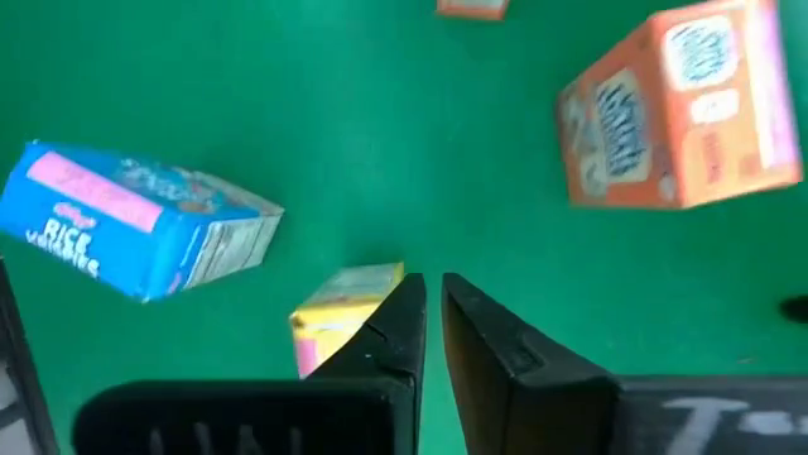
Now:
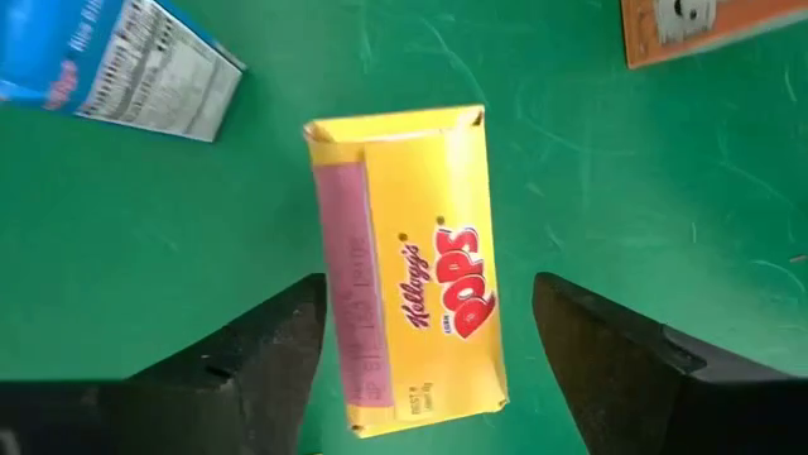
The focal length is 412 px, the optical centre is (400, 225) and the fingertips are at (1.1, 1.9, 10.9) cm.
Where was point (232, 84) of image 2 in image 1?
[274, 225]
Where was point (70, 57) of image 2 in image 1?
[179, 270]
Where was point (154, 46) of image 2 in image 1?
[221, 242]
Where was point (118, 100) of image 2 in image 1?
[201, 274]
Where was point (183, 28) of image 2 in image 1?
[238, 221]
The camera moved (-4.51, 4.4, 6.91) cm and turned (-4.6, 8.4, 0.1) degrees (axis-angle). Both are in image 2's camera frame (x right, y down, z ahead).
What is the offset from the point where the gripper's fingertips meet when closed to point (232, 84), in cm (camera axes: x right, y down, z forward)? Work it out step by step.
Same point in image 1: (274, 225)
Lens distortion: small
Corrected for the turn = (274, 225) rotated by (4.6, -8.4, -0.1) degrees = (204, 191)
Disparity in y = 191 - 84 = 107 px
Pixels from centre = 191 - 225 = -34 px
Depth = (focal length * move down - pixels from centre * move ahead) / disparity = (412 * 4.4 - (-34) * 6.91) / 107 = (1812.8 - (-234.94)) / 107 = 2047.74 / 107 = 19.1 cm
Right of the camera = (x - centre x) * depth / focal length = (232 - 400) * 19.1 / 412 = -7.8 cm
Down from the camera = (y - centre y) * depth / focal length = (84 - 225) * 19.1 / 412 = -6.5 cm
From the fingertips = (right, down, depth) - fingertips = (-7.8, -6.5, 19.1) - (1.1, 1.9, 10.9) = (-8.9, -8.4, 8.2) cm
Between the fingers? no
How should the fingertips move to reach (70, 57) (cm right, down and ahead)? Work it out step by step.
Same point in image 1: (179, 270)
Lens distortion: small
Corrected for the turn = (179, 270) rotated by (4.6, -8.4, -0.1) degrees = (96, 240)
Disparity in y = 240 - 57 = 183 px
Pixels from centre = 240 - 225 = 15 px
Depth = (focal length * move down - pixels from centre * move ahead) / disparity = (412 * 4.4 - 15 * 6.91) / 183 = (1812.8 - 103.65) / 183 = 1709.15 / 183 = 9.3 cm
Right of the camera = (x - centre x) * depth / focal length = (70 - 400) * 9.3 / 412 = -7.4 cm
Down from the camera = (y - centre y) * depth / focal length = (57 - 225) * 9.3 / 412 = -3.8 cm
From the fingertips = (right, down, depth) - fingertips = (-7.4, -3.8, 9.3) - (1.1, 1.9, 10.9) = (-8.5, -5.7, -1.6) cm
Between the fingers? no
